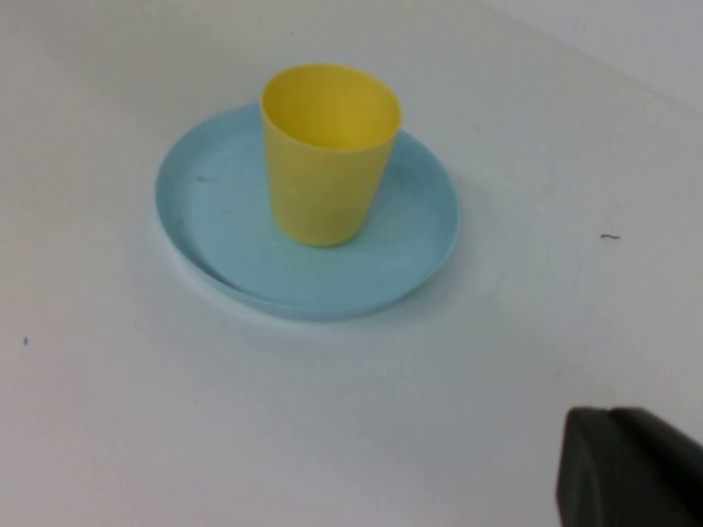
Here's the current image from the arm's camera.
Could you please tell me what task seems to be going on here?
It looks like a tableware handling task, perhaps picking up or placing a cup, though the photo alone doesn't confirm which.

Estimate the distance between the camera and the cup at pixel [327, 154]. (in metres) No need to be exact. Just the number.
0.32

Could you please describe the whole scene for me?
A yellow cup stands upright on a round, light blue plate on a whitish surface with a few small dark marks. The cup looks empty from this angle. A dark, blurry shape, probably part of the gripper, shows in the bottom right corner.

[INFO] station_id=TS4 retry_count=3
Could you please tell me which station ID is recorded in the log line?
The station ID recorded in the log line is TS4.

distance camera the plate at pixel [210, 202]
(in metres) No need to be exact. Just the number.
0.39

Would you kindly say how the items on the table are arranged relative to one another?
The yellow cup is standing on the light blue plate.

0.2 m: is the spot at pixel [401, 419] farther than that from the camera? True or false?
true

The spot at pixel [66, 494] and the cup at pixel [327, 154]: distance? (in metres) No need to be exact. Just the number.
0.19

